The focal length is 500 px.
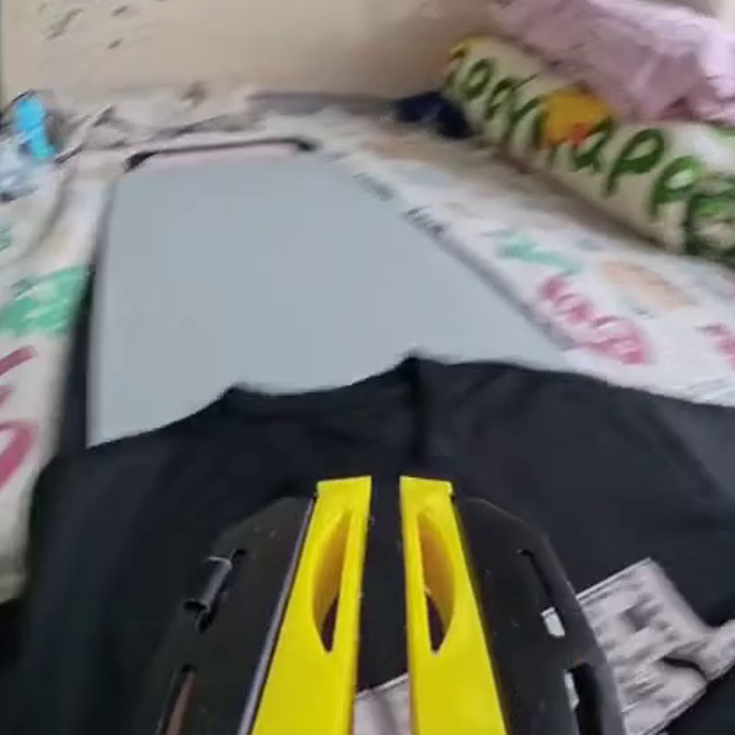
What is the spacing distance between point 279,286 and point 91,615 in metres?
0.405

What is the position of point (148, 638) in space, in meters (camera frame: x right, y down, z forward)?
(-0.128, 0.147, 0.239)

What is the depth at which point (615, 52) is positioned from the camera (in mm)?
986

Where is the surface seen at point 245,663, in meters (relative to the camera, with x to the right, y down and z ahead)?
(-0.020, 0.045, 0.068)

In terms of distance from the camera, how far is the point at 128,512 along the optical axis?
0.999ft

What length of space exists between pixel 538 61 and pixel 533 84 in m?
0.110

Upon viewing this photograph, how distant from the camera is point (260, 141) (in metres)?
1.194

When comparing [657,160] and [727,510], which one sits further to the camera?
[657,160]

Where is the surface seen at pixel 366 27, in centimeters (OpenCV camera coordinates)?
(-1.6, -125.1, 163.4)

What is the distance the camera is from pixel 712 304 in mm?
822

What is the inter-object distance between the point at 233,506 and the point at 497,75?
1.514 m

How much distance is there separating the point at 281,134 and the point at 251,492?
1204 millimetres

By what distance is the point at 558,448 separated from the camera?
0.379 m

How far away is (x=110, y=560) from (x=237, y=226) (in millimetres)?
545

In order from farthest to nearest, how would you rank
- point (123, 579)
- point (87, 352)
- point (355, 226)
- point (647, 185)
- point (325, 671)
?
point (647, 185), point (355, 226), point (87, 352), point (123, 579), point (325, 671)

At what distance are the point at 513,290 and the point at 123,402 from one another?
502mm

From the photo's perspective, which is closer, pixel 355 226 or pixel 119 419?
pixel 119 419

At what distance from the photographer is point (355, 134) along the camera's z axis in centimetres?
137.5

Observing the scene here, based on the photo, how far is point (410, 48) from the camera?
172.1 cm

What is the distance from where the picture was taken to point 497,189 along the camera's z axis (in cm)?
112.1

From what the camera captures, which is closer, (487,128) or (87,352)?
(87,352)

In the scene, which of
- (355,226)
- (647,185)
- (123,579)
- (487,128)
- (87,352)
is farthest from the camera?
(487,128)

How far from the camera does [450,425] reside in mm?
391
